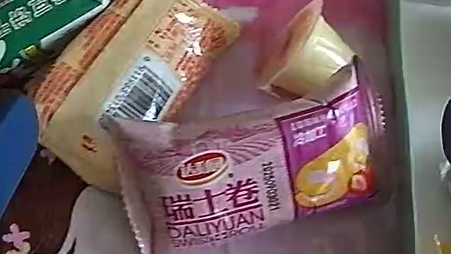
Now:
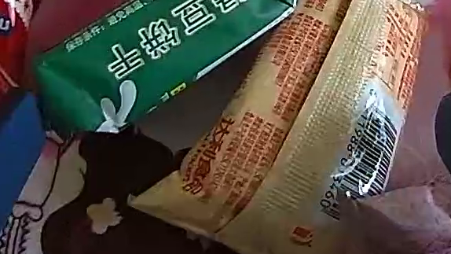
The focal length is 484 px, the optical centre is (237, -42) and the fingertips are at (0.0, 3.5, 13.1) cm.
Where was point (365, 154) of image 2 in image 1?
[137, 97]
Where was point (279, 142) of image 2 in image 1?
[76, 80]
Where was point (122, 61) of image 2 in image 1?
out of view
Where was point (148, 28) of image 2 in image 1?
[14, 12]
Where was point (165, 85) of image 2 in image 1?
[22, 45]
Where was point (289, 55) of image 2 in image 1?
[95, 33]
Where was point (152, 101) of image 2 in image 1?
[15, 54]
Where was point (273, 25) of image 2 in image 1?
[90, 15]
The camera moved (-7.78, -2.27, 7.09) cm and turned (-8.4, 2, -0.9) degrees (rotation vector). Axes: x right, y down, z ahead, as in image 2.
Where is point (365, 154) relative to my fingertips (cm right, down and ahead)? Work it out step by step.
Same point in image 1: (137, 97)
Lens distortion: large, but it has little effect on this depth
Without the rotation = (137, 97) rotated by (8.4, -2, 0.9) degrees = (121, 22)
Disparity in x = 121 − 365 = -244 px
Pixels from centre = 121 − 237 = -116 px
Depth = (focal length × move right − pixels from centre × move ahead) ÷ disparity = (484 × (-7.78) − (-116) × 7.09) ÷ (-244) = (-3765.52 − (-822.44)) ÷ (-244) = -2943.08 ÷ (-244) = 12.1 cm
Right of the camera ≈ 3.5 cm
Down from the camera ≈ 5.3 cm
From the fingertips = (right, down, depth) − fingertips = (3.5, 5.3, 12.1) − (0.0, 3.5, 13.1) = (3.5, 1.8, -1.0) cm
If I closed now, would that point be between the fingertips? maybe
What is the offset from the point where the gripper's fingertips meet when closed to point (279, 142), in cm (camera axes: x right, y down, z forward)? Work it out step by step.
Same point in image 1: (76, 80)
Lens distortion: too large to triangulate
Depth ≈ 10.8 cm
Right of the camera ≈ 1.0 cm
Down from the camera ≈ 4.3 cm
From the fingertips = (right, down, depth) − fingertips = (1.0, 4.3, 10.8) − (0.0, 3.5, 13.1) = (1.0, 0.8, -2.3) cm
If I closed now, would that point be between the fingertips? yes
